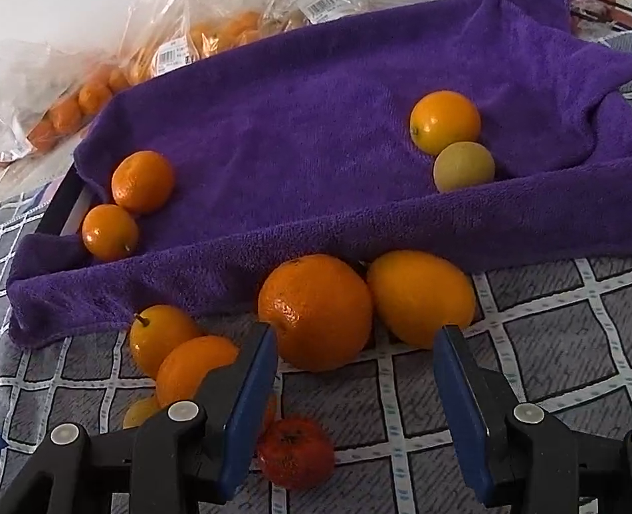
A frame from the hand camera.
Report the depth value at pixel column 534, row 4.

The camera is 0.231 m from pixel column 534, row 4.

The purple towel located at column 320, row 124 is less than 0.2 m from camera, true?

No.

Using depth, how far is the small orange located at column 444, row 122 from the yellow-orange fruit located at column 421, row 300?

Around 0.092 m.

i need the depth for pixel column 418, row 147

0.195 m.

